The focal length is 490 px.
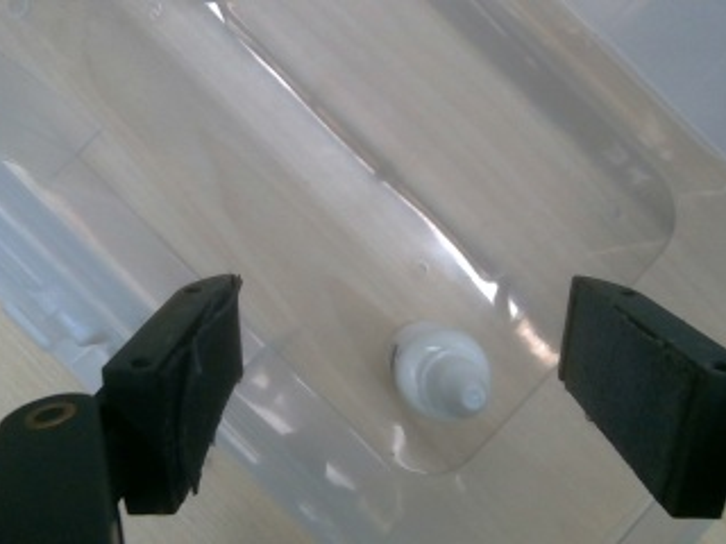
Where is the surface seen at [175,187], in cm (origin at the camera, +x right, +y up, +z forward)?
(-8.1, 3.7, 21.2)

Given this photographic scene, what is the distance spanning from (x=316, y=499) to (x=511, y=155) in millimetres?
172

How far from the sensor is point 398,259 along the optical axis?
21.5 cm

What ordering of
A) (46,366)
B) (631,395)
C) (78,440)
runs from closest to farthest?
(78,440), (631,395), (46,366)

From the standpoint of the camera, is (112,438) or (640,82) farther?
(640,82)

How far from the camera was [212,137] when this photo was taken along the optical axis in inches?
8.40

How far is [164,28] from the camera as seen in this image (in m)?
0.214

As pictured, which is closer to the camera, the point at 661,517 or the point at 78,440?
the point at 78,440

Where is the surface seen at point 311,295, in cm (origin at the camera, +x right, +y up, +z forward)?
(-2.2, -1.0, 21.3)

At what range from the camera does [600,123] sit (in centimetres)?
22.2

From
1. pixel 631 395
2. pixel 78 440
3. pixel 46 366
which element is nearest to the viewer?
pixel 78 440

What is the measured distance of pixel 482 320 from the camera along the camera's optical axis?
216 millimetres

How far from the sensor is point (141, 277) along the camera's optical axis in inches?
8.24

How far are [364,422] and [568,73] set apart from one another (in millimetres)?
180

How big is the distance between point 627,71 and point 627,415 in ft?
0.643

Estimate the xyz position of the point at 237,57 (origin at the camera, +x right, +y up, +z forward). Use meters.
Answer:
(-0.055, 0.094, 0.215)

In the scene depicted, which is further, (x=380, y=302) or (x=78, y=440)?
(x=380, y=302)

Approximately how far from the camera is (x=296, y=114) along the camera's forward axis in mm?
215

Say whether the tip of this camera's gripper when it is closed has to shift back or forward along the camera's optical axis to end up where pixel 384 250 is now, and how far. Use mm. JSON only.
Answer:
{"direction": "forward", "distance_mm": 102}

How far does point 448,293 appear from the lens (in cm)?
21.5

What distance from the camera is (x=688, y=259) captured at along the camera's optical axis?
222 millimetres

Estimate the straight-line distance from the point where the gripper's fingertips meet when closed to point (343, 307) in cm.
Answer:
10.2

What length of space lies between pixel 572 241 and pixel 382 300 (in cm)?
8.8

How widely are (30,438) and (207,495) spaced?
6.57 inches

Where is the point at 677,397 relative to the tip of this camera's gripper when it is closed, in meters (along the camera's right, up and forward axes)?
(0.039, -0.012, -0.041)

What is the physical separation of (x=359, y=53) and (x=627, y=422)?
18.7 cm

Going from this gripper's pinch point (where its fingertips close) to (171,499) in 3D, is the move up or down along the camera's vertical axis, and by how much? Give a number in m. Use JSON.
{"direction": "down", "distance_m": 0.026}
